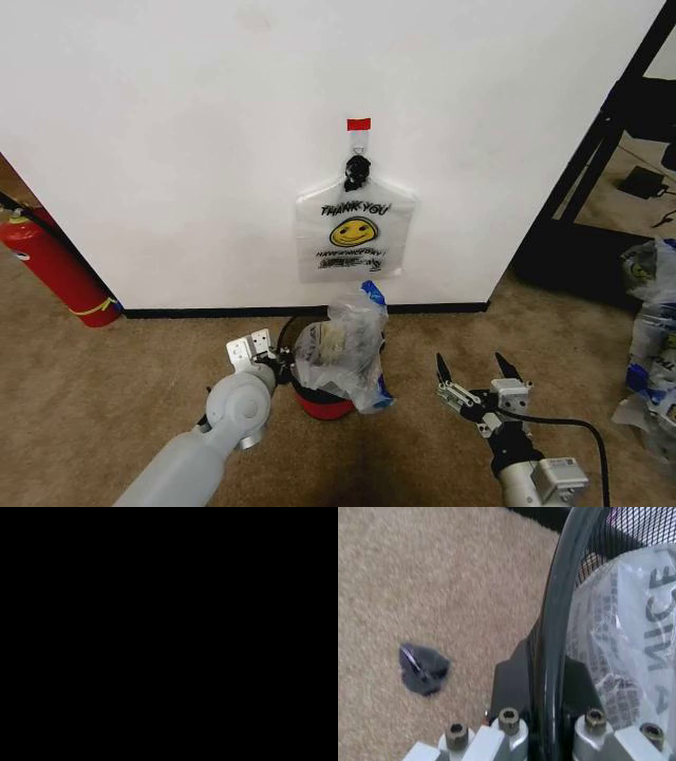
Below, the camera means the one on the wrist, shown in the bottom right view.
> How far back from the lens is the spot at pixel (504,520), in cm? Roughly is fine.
Roughly 43 cm from the viewpoint.
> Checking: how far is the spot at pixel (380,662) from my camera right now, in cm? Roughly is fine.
I'd say 32 cm.
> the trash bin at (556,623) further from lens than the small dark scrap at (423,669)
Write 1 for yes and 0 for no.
0
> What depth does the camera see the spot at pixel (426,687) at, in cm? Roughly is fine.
33 cm.
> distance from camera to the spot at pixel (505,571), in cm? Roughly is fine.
Depth: 41 cm.
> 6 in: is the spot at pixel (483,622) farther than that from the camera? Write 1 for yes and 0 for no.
1
